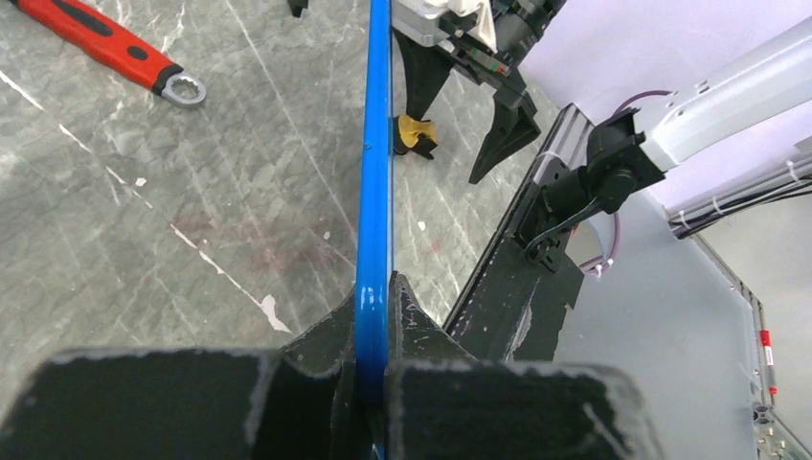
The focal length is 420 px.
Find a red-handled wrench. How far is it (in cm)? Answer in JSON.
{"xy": [79, 24], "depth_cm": 30.2}
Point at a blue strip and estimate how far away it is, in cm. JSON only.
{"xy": [373, 272], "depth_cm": 9.7}
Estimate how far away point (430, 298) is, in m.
0.390
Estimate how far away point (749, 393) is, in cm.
65.2
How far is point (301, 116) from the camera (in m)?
0.398
